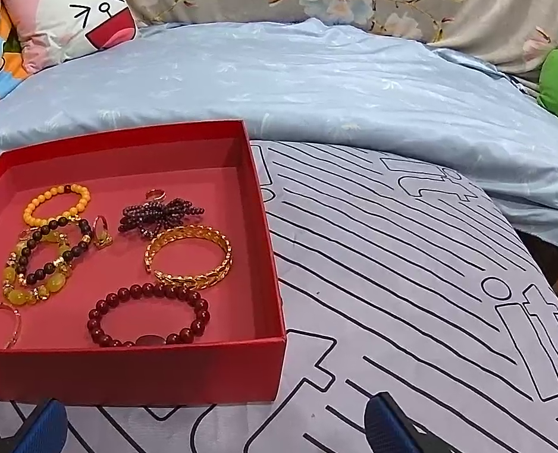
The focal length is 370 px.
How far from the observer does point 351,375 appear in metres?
0.178

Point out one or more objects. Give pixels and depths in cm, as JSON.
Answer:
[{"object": "blue duvet", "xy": [303, 83], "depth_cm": 50.7}, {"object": "gold cuff", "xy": [188, 257], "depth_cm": 24.3}, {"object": "red tray", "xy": [95, 373], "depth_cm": 13.0}, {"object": "dark beaded bow", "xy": [156, 214], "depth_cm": 26.0}, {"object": "pink pillow", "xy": [72, 11], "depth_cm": 70.8}]

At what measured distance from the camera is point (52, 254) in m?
0.239

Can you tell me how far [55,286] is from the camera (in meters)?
0.207

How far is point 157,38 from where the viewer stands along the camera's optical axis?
87.0cm

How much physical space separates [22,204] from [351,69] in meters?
0.562

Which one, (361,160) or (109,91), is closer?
(361,160)

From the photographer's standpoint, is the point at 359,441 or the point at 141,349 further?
the point at 359,441

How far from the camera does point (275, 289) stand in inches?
6.07

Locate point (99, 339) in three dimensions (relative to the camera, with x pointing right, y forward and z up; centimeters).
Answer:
(-9.6, 17.5, -5.9)

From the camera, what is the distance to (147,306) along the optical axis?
0.204m

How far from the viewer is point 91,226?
10.49 inches

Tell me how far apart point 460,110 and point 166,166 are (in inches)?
18.11

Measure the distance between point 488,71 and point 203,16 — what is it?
2.899 feet

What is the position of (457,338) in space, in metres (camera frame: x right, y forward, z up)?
(0.112, 0.201, -0.062)

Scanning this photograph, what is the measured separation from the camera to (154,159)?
33.0 cm

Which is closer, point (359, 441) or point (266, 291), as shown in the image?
point (359, 441)

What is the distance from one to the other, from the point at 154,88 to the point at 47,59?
0.499 m
